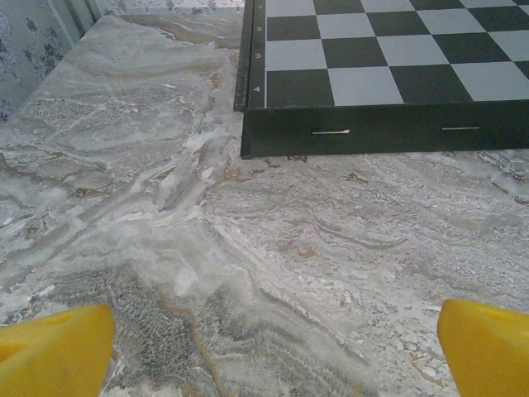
<question>How much do I need to move up or down, in my own frame, to center the gripper on the black-and-white checkerboard at (388, 57)? Tell me briefly.</question>
<answer>Nudge it 2.5in up.</answer>
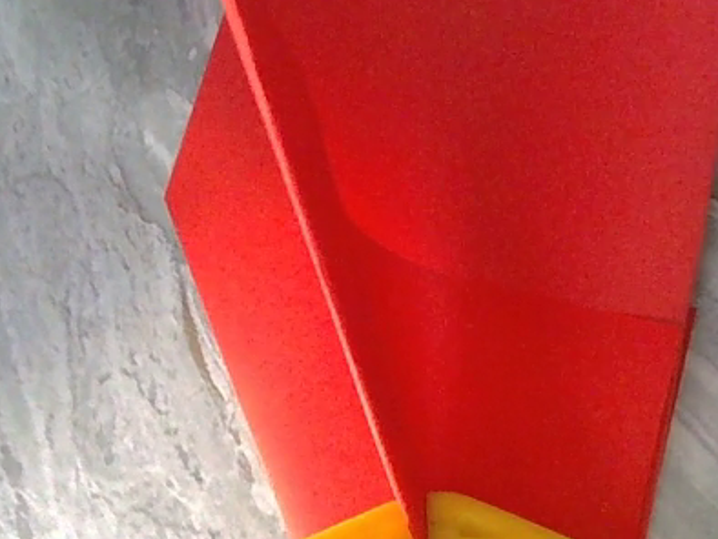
<question>How much do I need to move up or down, in my own frame, to center the gripper on the paper at (507, 101)? Tell me briefly.</question>
<answer>Nudge it 2.0in up.</answer>
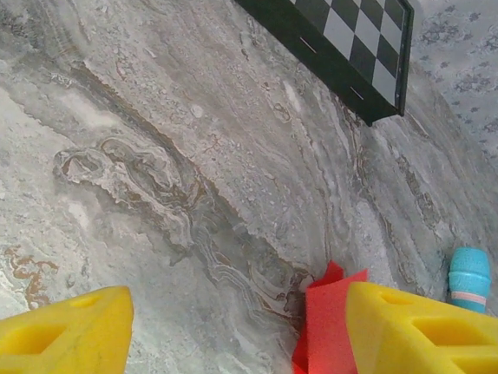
<question>How much do I need to move up or down, in my own frame, to center the gripper on the paper plane at (328, 322)? Tell me briefly.</question>
<answer>Nudge it 6.6in down.</answer>
